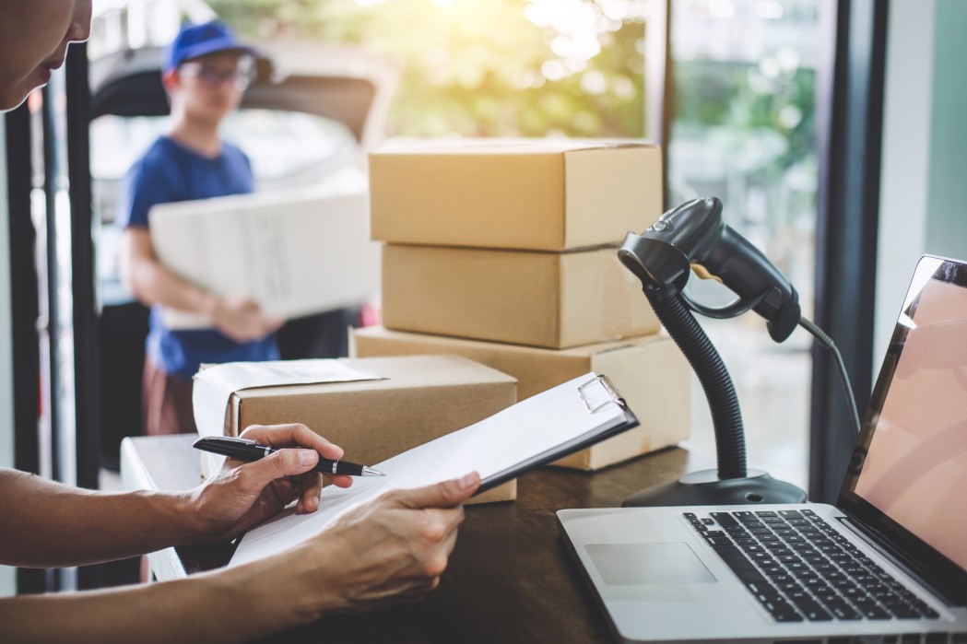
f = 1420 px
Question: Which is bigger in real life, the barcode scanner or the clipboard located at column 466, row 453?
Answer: The clipboard

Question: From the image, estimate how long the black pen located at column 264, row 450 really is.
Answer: 6 in

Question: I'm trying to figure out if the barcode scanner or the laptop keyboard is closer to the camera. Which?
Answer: The laptop keyboard

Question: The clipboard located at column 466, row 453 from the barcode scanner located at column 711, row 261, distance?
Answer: 11 in

